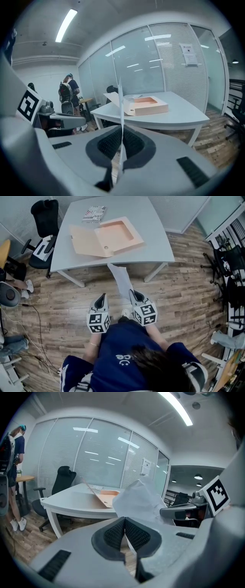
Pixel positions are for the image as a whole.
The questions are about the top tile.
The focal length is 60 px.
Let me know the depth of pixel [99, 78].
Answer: Approximately 1.79 m.
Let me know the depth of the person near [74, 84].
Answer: Approximately 1.17 m.
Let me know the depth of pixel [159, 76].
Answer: Approximately 1.01 m.
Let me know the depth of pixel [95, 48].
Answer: Approximately 1.59 m.
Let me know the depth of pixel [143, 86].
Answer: Approximately 1.22 m.
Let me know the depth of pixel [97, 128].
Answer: Approximately 1.27 m.
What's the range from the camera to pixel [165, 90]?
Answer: Approximately 1.02 m.
